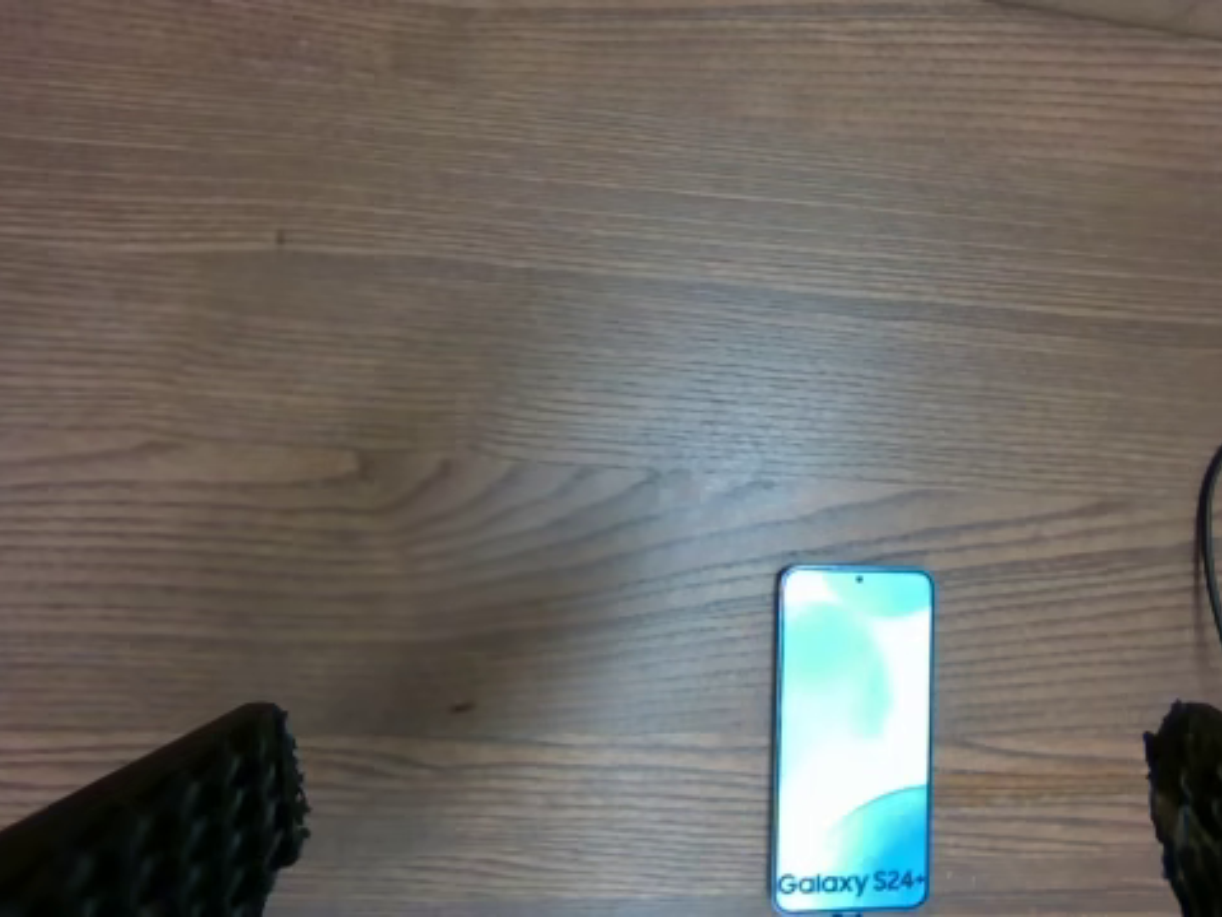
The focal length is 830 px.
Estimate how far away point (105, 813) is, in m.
0.066
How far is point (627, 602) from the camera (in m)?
0.375
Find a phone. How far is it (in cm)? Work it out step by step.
Pixel: (849, 844)
Edge pixels: (777, 738), (929, 743)
Size in pixels = √((929 - 777)² + (743 - 738)²) = 152 px
Real size ≈ 7.3 cm
Distance from the camera = focal length · real size / size in pixels = 830 · 7.3 / 152 = 39.9 cm
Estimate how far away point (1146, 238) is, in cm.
43.1
